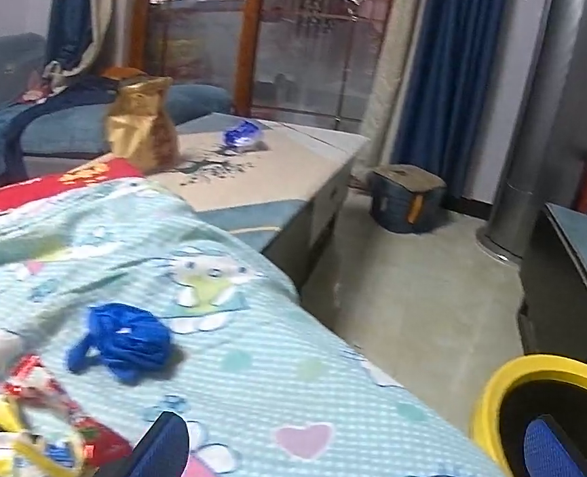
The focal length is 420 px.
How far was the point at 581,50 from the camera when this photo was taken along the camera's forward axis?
1283 mm

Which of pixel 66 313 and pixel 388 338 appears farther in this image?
pixel 388 338

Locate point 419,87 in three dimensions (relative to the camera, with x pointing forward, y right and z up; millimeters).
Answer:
(1879, 580, 756)

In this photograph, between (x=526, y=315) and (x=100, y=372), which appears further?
(x=526, y=315)

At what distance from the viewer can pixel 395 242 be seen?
1.758 meters

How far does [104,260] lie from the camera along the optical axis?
342 millimetres

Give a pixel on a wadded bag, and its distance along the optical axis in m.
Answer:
[122, 340], 0.259 m

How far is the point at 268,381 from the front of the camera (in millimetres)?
271

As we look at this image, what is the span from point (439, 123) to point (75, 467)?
1.989 m

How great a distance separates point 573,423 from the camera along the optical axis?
37.3cm

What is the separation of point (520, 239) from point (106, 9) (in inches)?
106.29

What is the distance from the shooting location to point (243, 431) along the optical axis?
0.224m

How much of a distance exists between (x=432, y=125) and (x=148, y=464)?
2031mm

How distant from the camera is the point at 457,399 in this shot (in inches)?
38.48

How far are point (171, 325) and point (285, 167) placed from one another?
90.3 centimetres

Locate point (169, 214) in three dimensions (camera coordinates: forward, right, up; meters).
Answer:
(0.436, -0.134, 0.028)

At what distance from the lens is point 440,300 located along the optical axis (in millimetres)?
1394

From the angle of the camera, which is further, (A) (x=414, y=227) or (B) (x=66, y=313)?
(A) (x=414, y=227)
